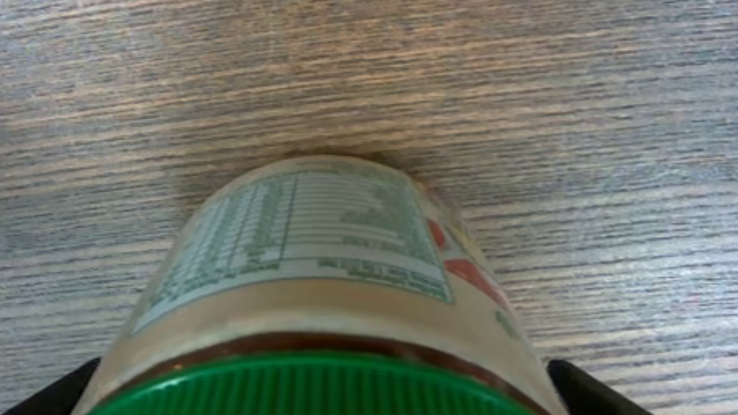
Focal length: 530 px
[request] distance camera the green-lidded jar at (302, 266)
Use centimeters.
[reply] Roughly 6.5 centimeters
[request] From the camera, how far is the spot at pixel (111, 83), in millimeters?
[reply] Roughly 98 millimeters
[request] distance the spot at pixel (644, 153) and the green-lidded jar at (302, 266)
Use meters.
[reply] Roughly 0.080 meters
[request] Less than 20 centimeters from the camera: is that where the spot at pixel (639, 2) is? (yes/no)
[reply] Yes
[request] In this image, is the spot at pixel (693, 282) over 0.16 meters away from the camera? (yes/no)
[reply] No
